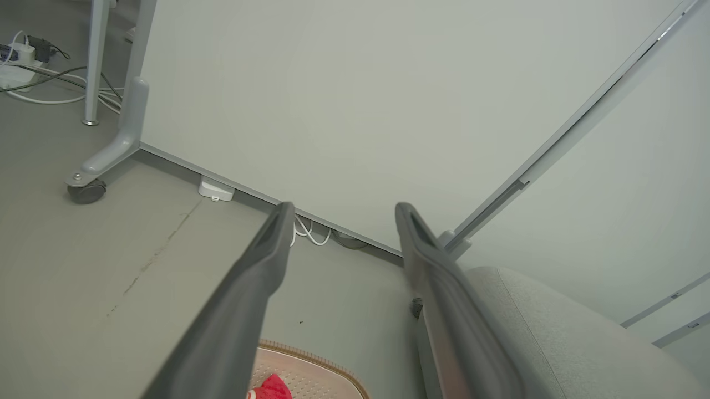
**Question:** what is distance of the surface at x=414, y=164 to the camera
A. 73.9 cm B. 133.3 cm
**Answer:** A

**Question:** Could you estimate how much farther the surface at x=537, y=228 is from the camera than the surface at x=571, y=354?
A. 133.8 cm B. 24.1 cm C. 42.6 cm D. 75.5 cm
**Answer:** C

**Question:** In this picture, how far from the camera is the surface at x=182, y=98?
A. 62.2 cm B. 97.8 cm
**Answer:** A

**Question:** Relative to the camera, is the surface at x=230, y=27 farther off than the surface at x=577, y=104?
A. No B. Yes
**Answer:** A

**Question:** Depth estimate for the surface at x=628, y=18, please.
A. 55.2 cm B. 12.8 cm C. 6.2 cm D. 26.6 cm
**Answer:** A

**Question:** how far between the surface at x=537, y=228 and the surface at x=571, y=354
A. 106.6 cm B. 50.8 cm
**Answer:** B

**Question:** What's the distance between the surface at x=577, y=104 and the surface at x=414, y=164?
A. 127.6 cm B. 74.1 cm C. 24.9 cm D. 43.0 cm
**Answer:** D

